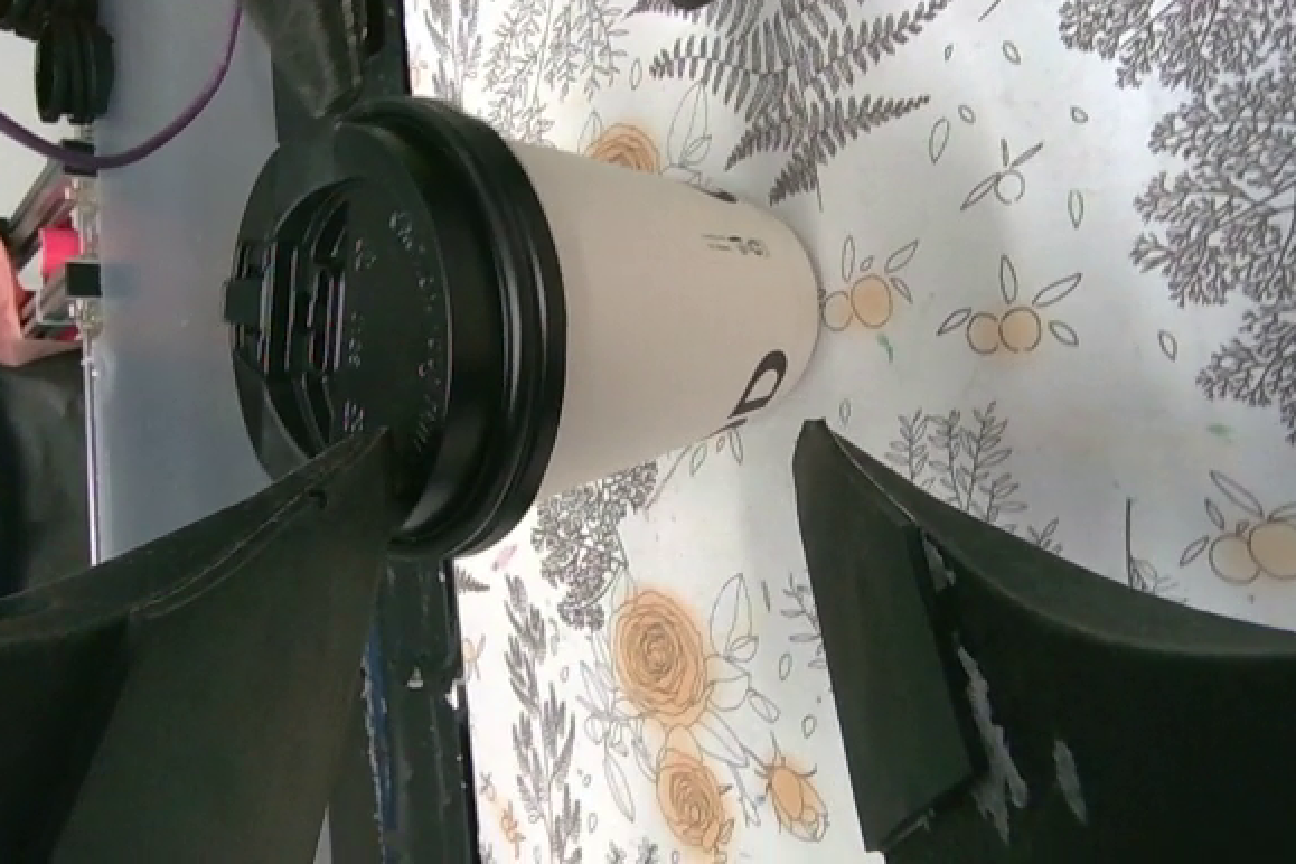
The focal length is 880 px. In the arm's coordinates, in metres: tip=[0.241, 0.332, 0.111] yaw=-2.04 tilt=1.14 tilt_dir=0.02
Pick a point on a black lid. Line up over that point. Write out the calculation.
Black lid: pixel (395, 287)
Where the gripper would land: (877, 429)
Error right in the picture ≈ -0.024 m
Error up in the picture ≈ 0.027 m
Picture right, in the arm's axes = (cos(yaw), sin(yaw)) = (cos(-2.04), sin(-2.04)) = (-0.452, -0.892)
Picture up, in the arm's axes = (-sin(yaw), cos(yaw)) = (0.892, -0.452)
Move = error right · picture right + error up · picture up = -0.024 · (-0.452, -0.892) + 0.027 · (0.892, -0.452) = (0.035, 0.009) m
Target = tip + move = (0.241, 0.332) + (0.035, 0.009) = (0.276, 0.341) m
Distance to move = √(0.035² + 0.009²) = 0.036 m
Lined up before the move (within 0.02 m)? 0.036 ≥ 0.02, so no
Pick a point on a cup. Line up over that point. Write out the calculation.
Cup: pixel (549, 316)
Where the gripper would land: (877, 429)
Error right in the picture ≈ 0.000 m
Error up in the picture ≈ 0.022 m
Picture right, in the arm's axes = (cos(yaw), sin(yaw)) = (cos(-2.04), sin(-2.04)) = (-0.452, -0.892)
Picture up, in the arm's axes = (-sin(yaw), cos(yaw)) = (0.892, -0.452)
Move = error right · picture right + error up · picture up = 0.000 · (-0.452, -0.892) + 0.022 · (0.892, -0.452) = (0.020, -0.010) m
Target = tip + move = (0.241, 0.332) + (0.020, -0.010) = (0.261, 0.322) m
Distance to move = √(0.020² + (-0.010)²) = 0.022 m
Lined up before the move (within 0.02 m)? 0.022 ≥ 0.02, so no
